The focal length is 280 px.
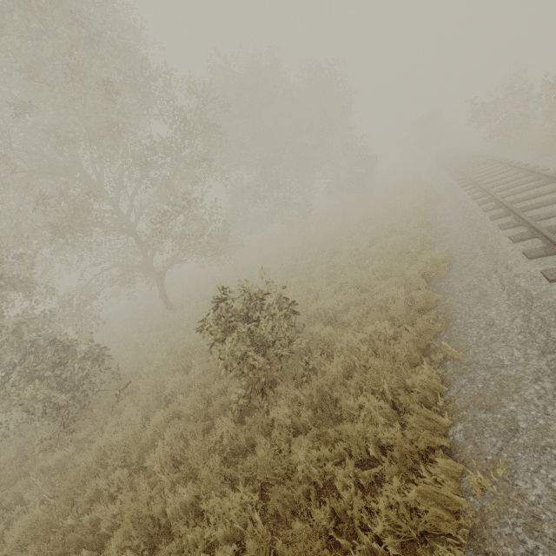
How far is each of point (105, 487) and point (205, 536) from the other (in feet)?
9.85

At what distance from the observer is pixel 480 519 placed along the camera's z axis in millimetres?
2533

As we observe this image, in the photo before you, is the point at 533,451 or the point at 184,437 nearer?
the point at 533,451

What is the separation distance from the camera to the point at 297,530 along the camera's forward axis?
3.04 m

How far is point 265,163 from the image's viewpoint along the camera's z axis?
20.2m

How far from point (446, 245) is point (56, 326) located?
57.7 feet

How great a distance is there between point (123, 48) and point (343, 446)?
1376 cm

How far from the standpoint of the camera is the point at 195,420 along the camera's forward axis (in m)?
6.18

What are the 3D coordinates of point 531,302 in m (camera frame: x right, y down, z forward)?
(4.08, 0.40, 4.48)

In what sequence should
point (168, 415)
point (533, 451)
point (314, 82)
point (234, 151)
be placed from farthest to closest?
point (314, 82) → point (234, 151) → point (168, 415) → point (533, 451)

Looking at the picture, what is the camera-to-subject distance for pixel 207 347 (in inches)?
343

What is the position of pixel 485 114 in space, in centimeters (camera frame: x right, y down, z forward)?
(1470, -1162, 1972)

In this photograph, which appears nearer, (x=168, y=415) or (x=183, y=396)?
(x=168, y=415)

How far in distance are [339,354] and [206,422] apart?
3185mm

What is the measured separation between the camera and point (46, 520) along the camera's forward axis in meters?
4.78

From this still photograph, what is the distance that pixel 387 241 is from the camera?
10930mm

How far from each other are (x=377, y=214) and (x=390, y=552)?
1581 cm

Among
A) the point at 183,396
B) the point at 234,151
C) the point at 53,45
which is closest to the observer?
the point at 183,396

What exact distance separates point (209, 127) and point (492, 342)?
43.0 feet

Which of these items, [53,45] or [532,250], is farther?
[53,45]

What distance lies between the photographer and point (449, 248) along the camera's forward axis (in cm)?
790

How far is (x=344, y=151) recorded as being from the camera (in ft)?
81.3

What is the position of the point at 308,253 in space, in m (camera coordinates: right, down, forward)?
(1.66, -1.33, 14.95)
